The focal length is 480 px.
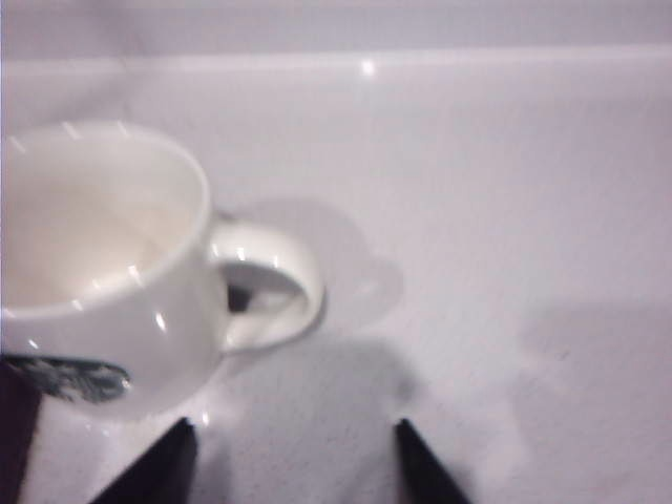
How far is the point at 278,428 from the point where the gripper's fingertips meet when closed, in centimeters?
10.7

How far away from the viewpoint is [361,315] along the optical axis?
0.771ft

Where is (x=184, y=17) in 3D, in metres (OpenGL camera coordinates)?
(-0.119, 0.175, -0.361)

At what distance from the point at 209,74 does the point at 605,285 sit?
1.033ft

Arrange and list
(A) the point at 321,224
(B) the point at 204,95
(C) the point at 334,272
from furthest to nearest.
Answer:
(B) the point at 204,95 → (A) the point at 321,224 → (C) the point at 334,272

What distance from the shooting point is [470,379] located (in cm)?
21.6

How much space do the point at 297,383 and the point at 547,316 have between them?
12.9cm

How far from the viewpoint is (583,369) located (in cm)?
22.3

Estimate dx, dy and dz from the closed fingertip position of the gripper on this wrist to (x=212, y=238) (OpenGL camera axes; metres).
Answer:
(-0.033, 0.041, -0.061)

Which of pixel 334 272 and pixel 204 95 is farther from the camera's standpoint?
pixel 204 95

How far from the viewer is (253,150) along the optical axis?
318mm

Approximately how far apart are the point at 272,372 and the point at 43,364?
0.093 meters

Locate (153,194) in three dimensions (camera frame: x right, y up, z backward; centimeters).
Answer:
(-6.8, 2.0, -17.3)

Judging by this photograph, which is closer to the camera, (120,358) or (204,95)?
(120,358)

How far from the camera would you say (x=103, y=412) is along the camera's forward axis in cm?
17.8

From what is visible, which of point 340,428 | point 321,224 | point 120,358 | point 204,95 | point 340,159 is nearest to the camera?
point 120,358

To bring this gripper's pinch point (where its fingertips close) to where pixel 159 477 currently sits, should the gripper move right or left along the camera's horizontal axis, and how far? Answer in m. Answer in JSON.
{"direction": "left", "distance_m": 0.021}

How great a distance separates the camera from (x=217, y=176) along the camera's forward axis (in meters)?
0.298

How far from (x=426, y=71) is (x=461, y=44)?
4.6cm

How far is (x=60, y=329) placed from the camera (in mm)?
128

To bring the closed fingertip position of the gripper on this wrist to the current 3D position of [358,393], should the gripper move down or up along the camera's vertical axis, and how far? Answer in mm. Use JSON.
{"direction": "down", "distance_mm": 25}

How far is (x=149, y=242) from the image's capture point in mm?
182

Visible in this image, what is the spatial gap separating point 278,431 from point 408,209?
15.1 cm

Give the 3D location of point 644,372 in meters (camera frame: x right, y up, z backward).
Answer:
(0.141, -0.057, -0.223)

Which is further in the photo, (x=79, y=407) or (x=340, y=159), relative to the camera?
(x=340, y=159)

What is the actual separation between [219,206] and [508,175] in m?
0.186

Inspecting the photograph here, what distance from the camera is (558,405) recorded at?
0.687 feet
